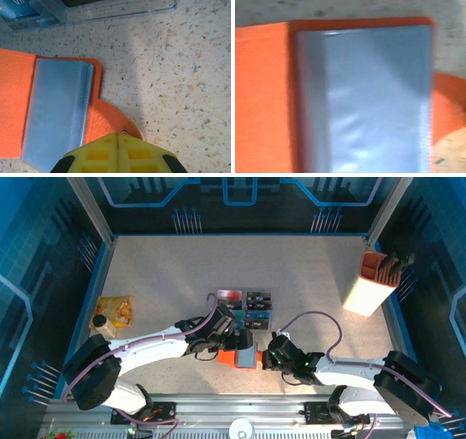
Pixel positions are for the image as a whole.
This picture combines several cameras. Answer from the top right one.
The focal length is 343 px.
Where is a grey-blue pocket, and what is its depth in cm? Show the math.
Pixel: (366, 130)
Endpoints: (300, 136), (430, 129)
Apparent span = √((430 - 300)² + (136 - 129)²) = 130 px
Physical span ≈ 6.3 cm
Distance from the camera = focal length × physical span / apparent span = 343 × 6.3 / 130 = 16.6 cm
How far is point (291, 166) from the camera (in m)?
0.148
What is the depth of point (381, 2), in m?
0.166
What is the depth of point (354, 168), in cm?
15.2
